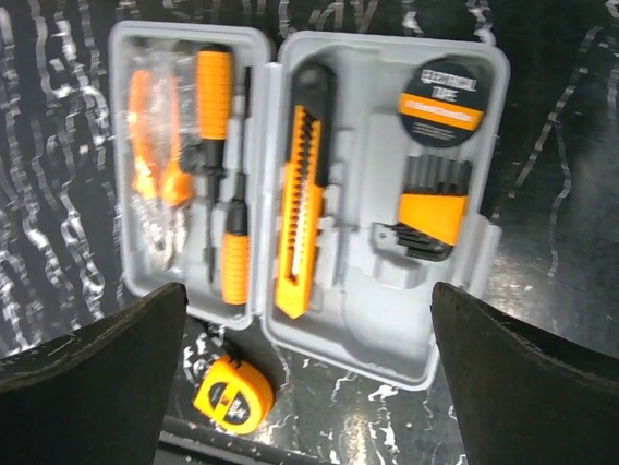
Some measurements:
**Question:** Were the photo printed and hung upside down on a wall, which of the yellow tape measure at pixel (x=234, y=395) or the orange-and-black utility knife at pixel (x=306, y=168) would be seen nearer the ceiling?
1) the orange-and-black utility knife
2) the yellow tape measure
**Answer:** 2

**Question:** If you index the photo as a matrix with rows counted from the top, does the yellow tape measure at pixel (x=234, y=395) sit in a later row than the screwdriver at pixel (x=237, y=237)?
1) no
2) yes
**Answer:** 2

